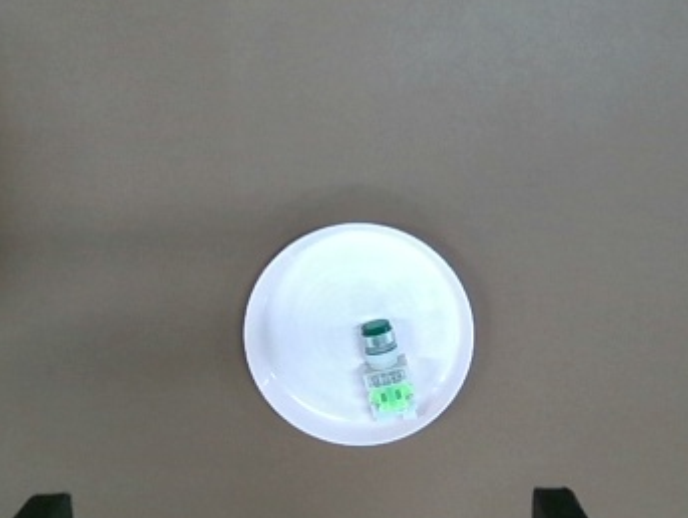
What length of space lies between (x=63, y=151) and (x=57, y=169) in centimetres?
1.6

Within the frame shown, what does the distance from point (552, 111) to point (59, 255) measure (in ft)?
1.37

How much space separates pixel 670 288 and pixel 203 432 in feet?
1.33

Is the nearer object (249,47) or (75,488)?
(249,47)

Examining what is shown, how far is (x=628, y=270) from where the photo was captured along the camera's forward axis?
0.63 meters

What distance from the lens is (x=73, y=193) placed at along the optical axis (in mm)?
635

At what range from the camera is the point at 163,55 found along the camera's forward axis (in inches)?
24.01

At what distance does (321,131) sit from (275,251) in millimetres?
105

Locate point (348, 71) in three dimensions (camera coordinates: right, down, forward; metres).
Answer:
(0.003, -0.148, 0.605)

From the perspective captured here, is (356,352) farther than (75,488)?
No

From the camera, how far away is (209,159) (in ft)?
2.05

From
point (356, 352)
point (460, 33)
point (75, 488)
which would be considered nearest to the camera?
point (460, 33)

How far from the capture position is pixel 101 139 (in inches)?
24.62

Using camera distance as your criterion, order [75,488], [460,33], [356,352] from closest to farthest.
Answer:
[460,33] → [356,352] → [75,488]

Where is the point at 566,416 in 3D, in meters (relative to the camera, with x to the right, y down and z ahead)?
(0.186, 0.131, 0.652)

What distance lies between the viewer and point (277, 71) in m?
0.61

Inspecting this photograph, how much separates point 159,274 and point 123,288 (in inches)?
1.31

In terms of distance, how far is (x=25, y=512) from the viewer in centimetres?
14.4

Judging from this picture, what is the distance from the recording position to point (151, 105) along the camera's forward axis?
2.027 feet

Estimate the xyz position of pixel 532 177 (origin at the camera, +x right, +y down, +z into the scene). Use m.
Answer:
(0.150, -0.065, 0.615)

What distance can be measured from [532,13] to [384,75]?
12.4cm

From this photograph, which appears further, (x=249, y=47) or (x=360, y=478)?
(x=360, y=478)

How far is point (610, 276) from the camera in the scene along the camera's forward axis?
0.63 m
